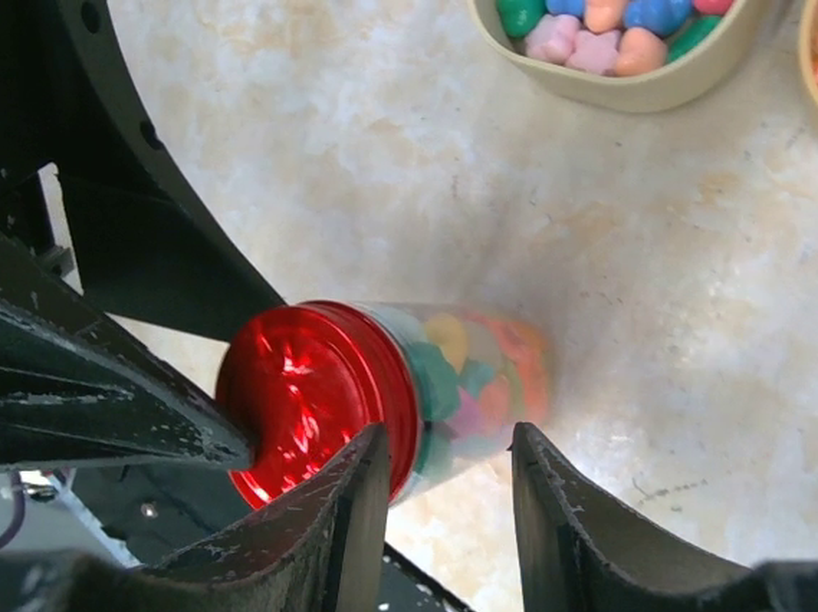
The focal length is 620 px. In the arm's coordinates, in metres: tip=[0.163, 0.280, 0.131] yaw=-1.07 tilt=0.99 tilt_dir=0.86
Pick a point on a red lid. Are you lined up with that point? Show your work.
Red lid: at (312, 377)
Going straight down, the gripper lands at: (594, 406)
Error right in the picture ≈ -0.037 m
Error up in the picture ≈ 0.013 m
Picture right, in the arm's axes = (cos(yaw), sin(yaw)) = (cos(-1.07), sin(-1.07)) = (0.480, -0.877)
Picture up, in the arm's axes = (-sin(yaw), cos(yaw)) = (0.877, 0.480)
Move = error right · picture right + error up · picture up = -0.037 · (0.480, -0.877) + 0.013 · (0.877, 0.480) = (-0.006, 0.039) m
Goal = tip + move = (0.163, 0.280) + (-0.006, 0.039) = (0.157, 0.319) m
Distance to move = √((-0.006)² + 0.039²) = 0.039 m
Lined up (within 0.02 m)? 0.039 ≥ 0.02, so no
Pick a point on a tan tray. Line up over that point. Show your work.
Tan tray: at (651, 92)
Going straight down, the gripper lands at: (594, 406)
Error right in the picture ≈ 0.032 m
Error up in the picture ≈ 0.110 m
Picture right, in the arm's axes = (cos(yaw), sin(yaw)) = (cos(-1.07), sin(-1.07)) = (0.480, -0.877)
Picture up, in the arm's axes = (-sin(yaw), cos(yaw)) = (0.877, 0.480)
Move = error right · picture right + error up · picture up = 0.032 · (0.480, -0.877) + 0.110 · (0.877, 0.480) = (0.112, 0.025) m
Goal = tip + move = (0.163, 0.280) + (0.112, 0.025) = (0.275, 0.305) m
Distance to move = √(0.112² + 0.025²) = 0.115 m
Lined up already (within 0.02 m)? 0.115 ≥ 0.02, so no
